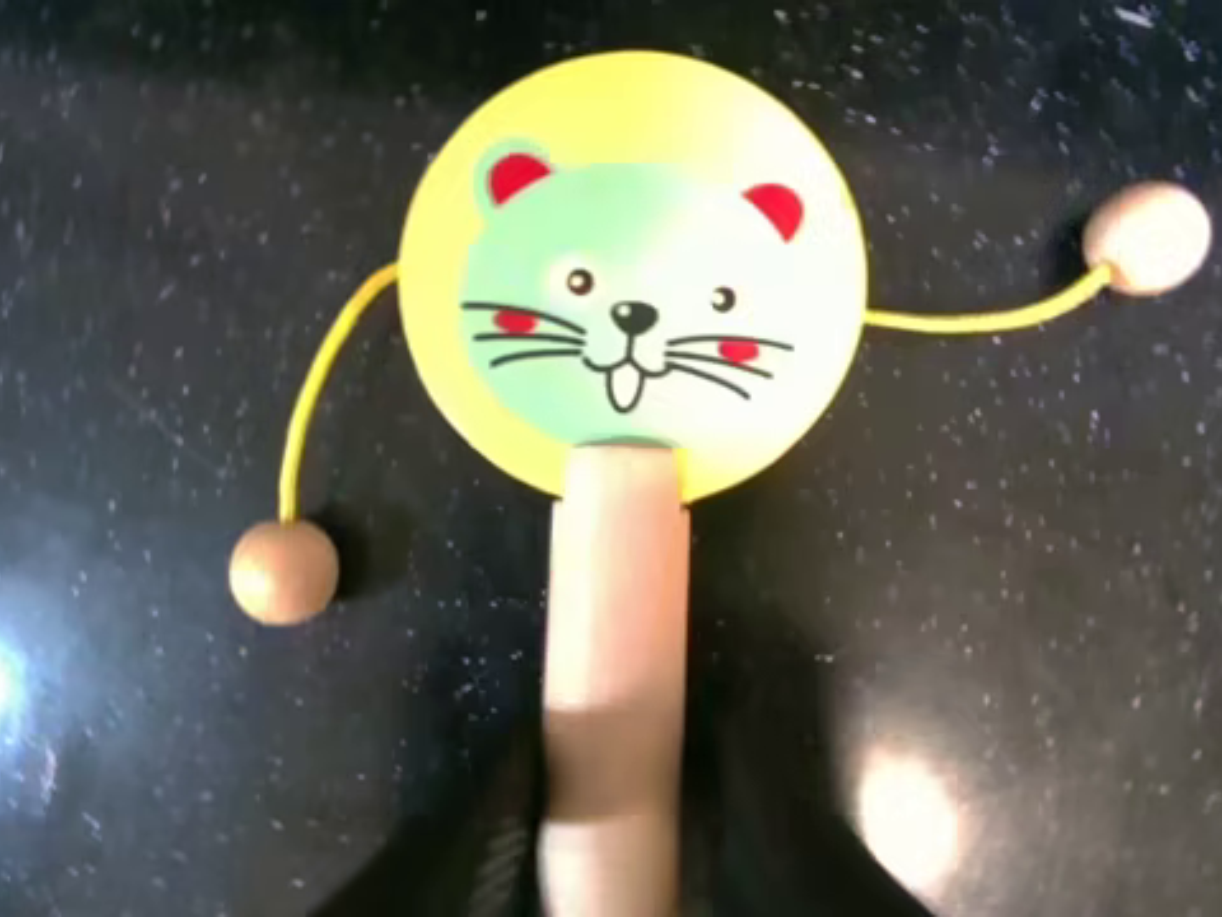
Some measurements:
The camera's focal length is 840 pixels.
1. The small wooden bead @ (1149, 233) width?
~1.1 cm
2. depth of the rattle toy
~8.6 cm
